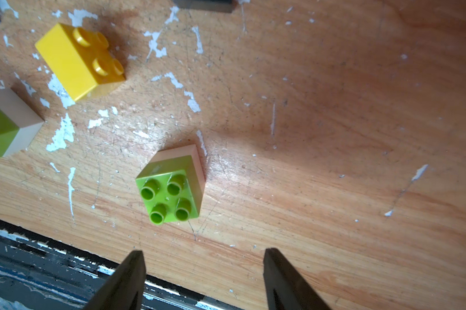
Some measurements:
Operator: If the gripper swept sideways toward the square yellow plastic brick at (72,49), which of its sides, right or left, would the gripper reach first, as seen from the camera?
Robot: right
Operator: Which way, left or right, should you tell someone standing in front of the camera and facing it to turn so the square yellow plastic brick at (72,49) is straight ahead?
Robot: right
